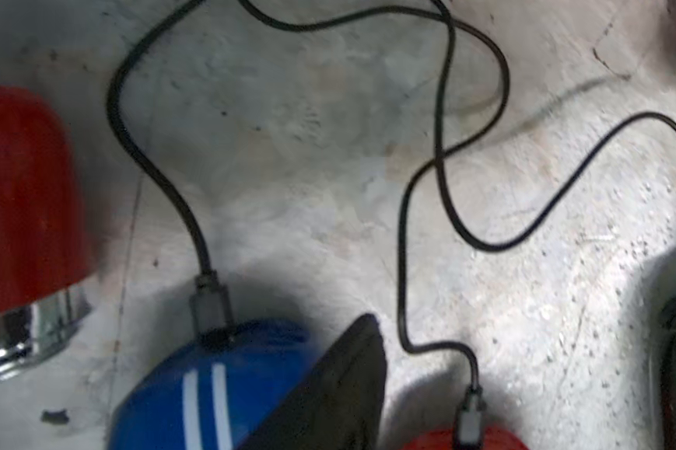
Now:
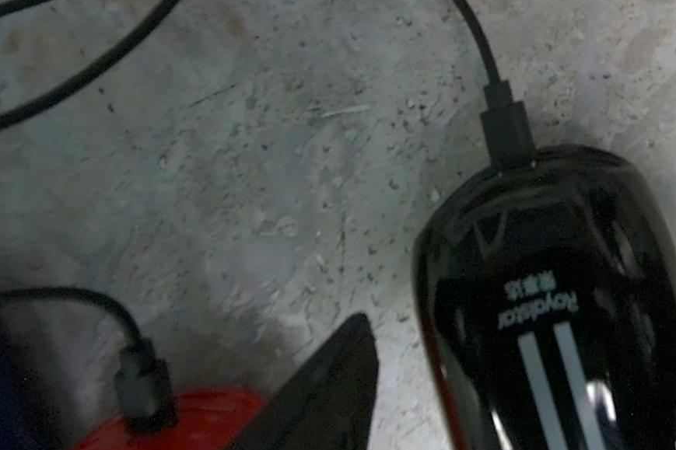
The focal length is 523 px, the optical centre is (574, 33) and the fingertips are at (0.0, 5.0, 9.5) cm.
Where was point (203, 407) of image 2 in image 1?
[497, 440]
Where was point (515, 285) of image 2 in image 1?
out of view
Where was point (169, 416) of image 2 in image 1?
[481, 444]
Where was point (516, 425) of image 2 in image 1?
out of view
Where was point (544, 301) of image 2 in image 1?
out of view
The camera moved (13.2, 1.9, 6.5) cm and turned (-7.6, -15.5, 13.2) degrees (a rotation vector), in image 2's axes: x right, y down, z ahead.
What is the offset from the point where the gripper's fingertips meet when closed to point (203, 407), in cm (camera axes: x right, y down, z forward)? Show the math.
Same point in image 1: (497, 440)
Lens distortion: small
Without the rotation = (497, 440) rotated by (7.6, 15.5, -13.2) degrees = (720, 336)
Shift in x = 720 - 203 = 517 px
Pixels from centre = 720 - 574 = 146 px
Depth = (focal length · move right - pixels from centre · move ahead) / shift = (523 · 13.2 - 146 · 6.5) / 517 = (6903.6 - 949) / 517 = 5954.6 / 517 = 11.5 cm
Right of the camera ≈ -8.2 cm
Down from the camera ≈ 7.7 cm
Offset = (right, down, depth) - fingertips = (-8.2, 7.7, 11.5) - (0.0, 5.0, 9.5) = (-8.2, 2.7, 2.0) cm
Between the fingers? no
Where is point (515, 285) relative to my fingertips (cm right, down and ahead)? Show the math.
Same point in image 1: out of view, so can't triangulate
Depth by eye ≈ 9.2 cm
Right of the camera ≈ -1.0 cm
Down from the camera ≈ 4.2 cm
Offset = (right, down, depth) - fingertips = (-1.0, 4.2, 9.2) - (0.0, 5.0, 9.5) = (-1.0, -0.8, -0.3) cm
Between the fingers? yes
